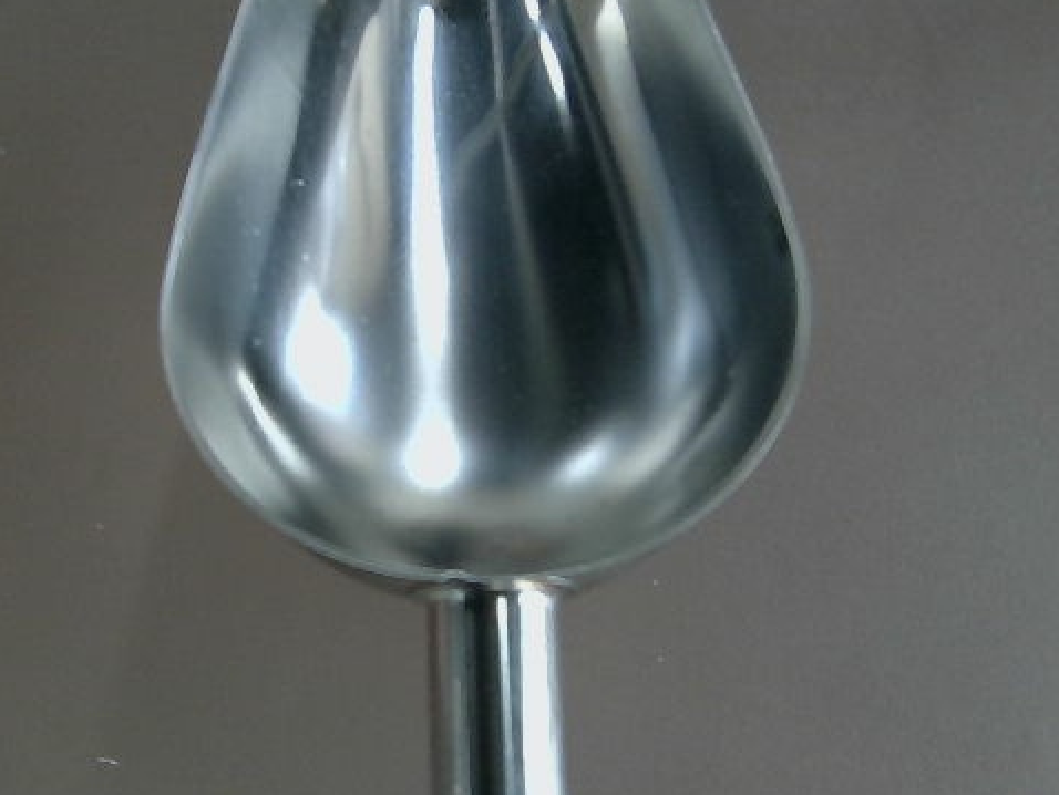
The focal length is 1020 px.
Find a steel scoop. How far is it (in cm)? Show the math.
Location: (481, 324)
Edge pixels: (193, 434), (774, 434)
Size in pixels = 774 - 193 = 581 px
Real size: about 10.8 cm
Distance = focal length * real size / size in pixels = 1020 * 10.8 / 581 = 19.0 cm
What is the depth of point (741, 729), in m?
0.308
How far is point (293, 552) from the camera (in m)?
0.328
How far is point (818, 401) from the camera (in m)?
0.321
